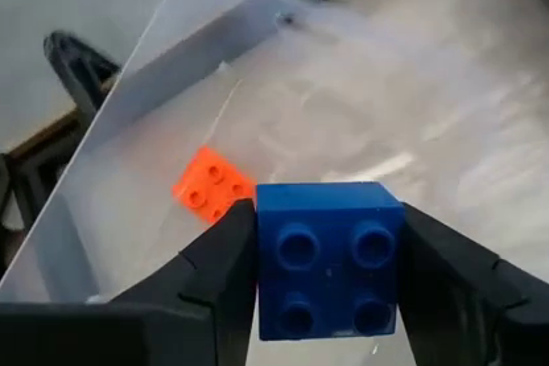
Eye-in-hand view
Prompt: Does the blue block at pixel (327,256) fit in 7 cm of space side to side? (yes/no)
Response: yes

Prompt: Give an estimate of the distance between the orange block at pixel (213,185) and the blue block at pixel (327,256). Reply in plain English.
Response: About 13.1 cm.

Prompt: So how far away from us is the blue block at pixel (327,256) in this picture? Reply in plain English.
Response: I'd estimate 9.0 cm.

